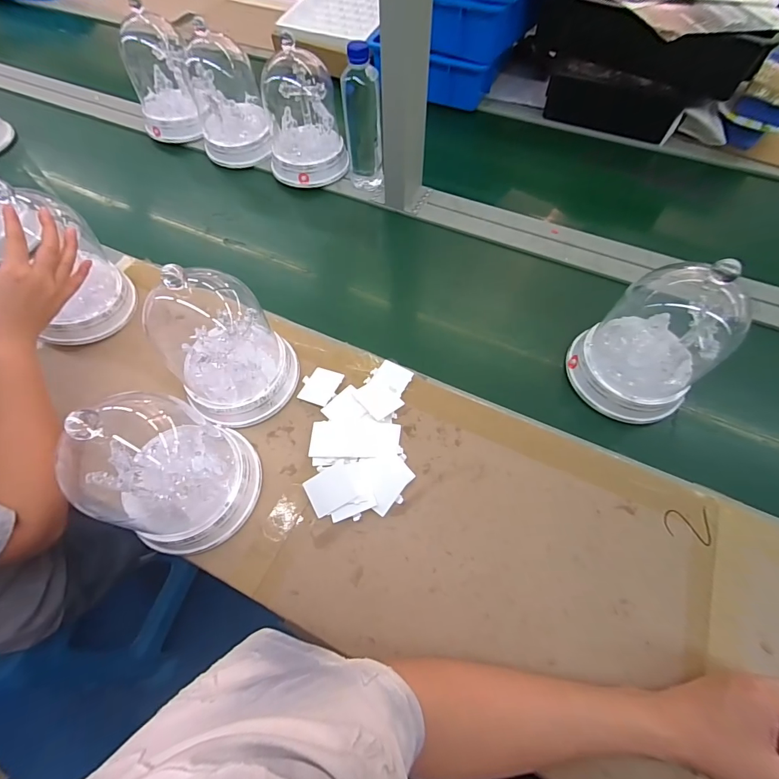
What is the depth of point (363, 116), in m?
0.63
